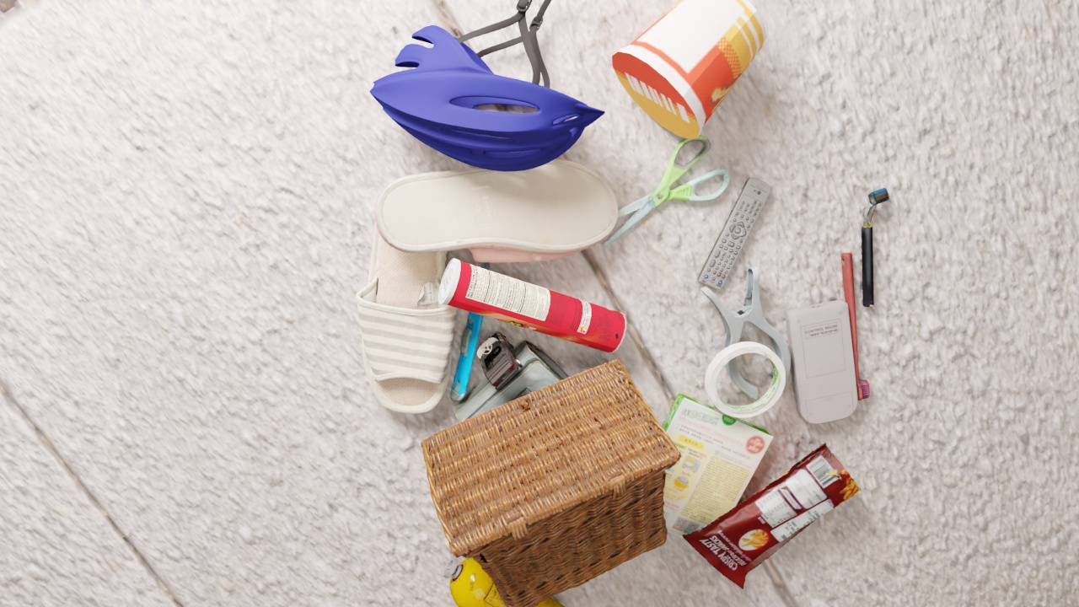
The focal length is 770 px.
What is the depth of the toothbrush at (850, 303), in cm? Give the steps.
Edges: (845, 252), (864, 399)
Physical size across the line of sight ≈ 18.2 cm
Apparent size = √((864 − 845)² + (399 − 252)²) = 148 px
Distance from the camera = focal length × physical size ÷ apparent size = 770 × 18.2 ÷ 148 = 94.7 cm
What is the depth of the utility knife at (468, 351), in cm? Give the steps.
Edges: (476, 313), (455, 401)
Physical size across the line of sight ≈ 10.7 cm
Apparent size = √((476 − 455)² + (401 − 313)²) = 90 px
Distance from the camera = focal length × physical size ÷ apparent size = 770 × 10.7 ÷ 90 = 91.5 cm
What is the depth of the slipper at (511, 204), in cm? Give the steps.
Edges: (377, 227), (617, 203)
Physical size across the line of sight ≈ 27.0 cm
Apparent size = √((617 − 377)² + (227 − 203)²) = 241 px
Distance from the camera = focal length × physical size ÷ apparent size = 770 × 27.0 ÷ 241 = 86.3 cm
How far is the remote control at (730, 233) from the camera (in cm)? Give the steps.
Edges: (761, 180), (707, 286)
Physical size across the line of sight ≈ 14.1 cm
Apparent size = √((761 − 707)² + (286 − 180)²) = 119 px
Distance from the camera = focal length × physical size ÷ apparent size = 770 × 14.1 ÷ 119 = 91.2 cm
